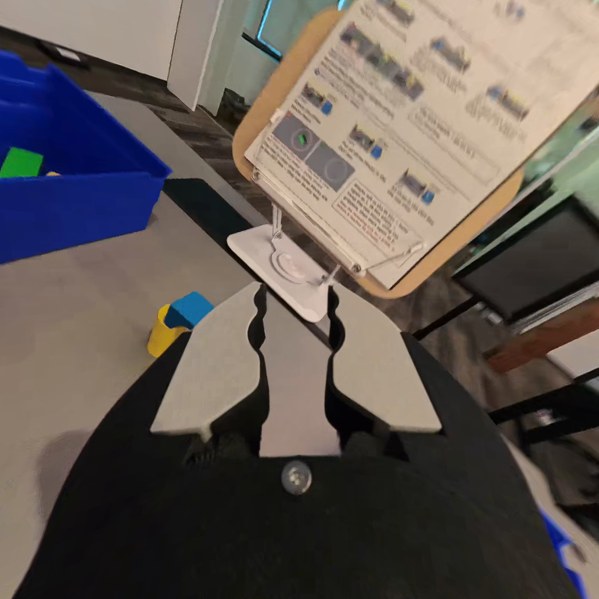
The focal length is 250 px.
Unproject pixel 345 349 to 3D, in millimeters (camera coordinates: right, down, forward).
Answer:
(16, 17, 86)

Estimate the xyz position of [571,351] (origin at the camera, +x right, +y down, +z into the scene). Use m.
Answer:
(3.896, 0.740, 3.638)

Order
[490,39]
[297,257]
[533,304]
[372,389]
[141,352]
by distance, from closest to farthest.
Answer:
[372,389] → [141,352] → [490,39] → [297,257] → [533,304]

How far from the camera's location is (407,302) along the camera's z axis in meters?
2.562

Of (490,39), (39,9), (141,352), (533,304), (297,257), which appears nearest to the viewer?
(141,352)

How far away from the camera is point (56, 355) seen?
0.750 ft

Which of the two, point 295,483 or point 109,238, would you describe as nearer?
point 295,483

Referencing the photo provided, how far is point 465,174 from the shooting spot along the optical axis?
0.310m

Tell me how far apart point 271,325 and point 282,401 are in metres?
0.115

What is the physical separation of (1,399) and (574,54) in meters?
0.668

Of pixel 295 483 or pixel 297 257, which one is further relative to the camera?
pixel 297 257

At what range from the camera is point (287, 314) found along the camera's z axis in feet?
1.386

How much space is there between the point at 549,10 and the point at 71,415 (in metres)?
0.666

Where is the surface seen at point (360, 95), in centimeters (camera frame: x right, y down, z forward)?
(7.8, -25.9, 32.3)

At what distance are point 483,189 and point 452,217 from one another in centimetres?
4.4

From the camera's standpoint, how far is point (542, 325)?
2.291 metres

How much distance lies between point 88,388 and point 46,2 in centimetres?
315.2

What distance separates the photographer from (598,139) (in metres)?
3.088

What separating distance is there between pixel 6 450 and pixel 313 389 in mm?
286

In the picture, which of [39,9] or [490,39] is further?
[39,9]

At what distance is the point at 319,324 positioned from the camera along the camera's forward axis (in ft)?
1.483

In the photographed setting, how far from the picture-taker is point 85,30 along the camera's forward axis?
6.724ft

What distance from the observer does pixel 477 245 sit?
3956mm
